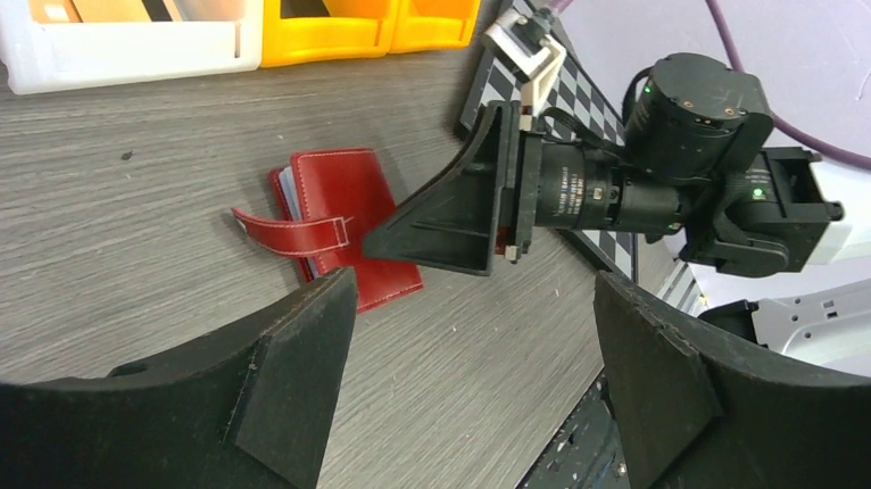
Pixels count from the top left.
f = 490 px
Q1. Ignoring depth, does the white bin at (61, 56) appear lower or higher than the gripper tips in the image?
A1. higher

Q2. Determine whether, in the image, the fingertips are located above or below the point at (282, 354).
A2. above

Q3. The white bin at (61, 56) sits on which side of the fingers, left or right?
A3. left

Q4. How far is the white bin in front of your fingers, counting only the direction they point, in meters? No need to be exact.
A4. 0.11

